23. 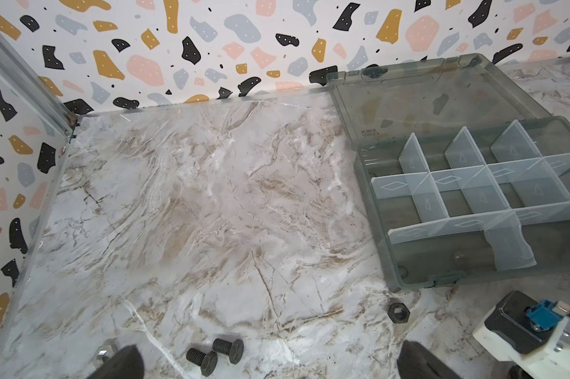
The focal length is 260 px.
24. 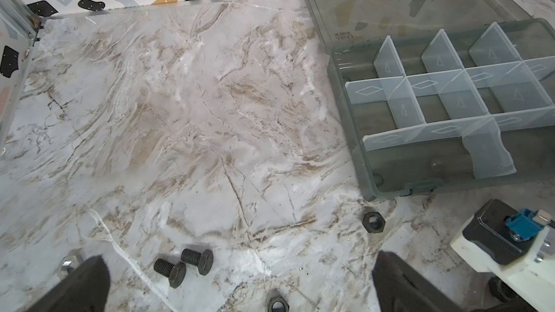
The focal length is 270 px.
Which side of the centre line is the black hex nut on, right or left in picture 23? right
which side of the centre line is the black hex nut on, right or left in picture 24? right
